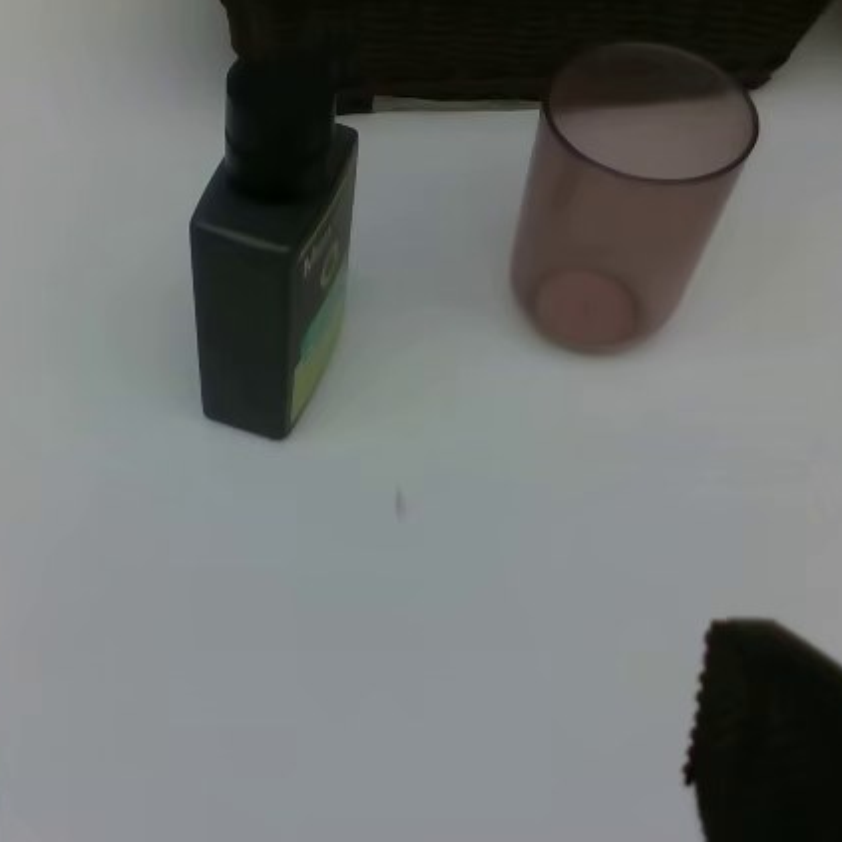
Operator: To reach the mauve cup, which way would the pump bottle need to slide across the image, right or left?
Robot: right
Operator: Would the gripper's fingertips stop short of the pump bottle on a forward move of 50 cm? Answer yes or no.
Robot: No
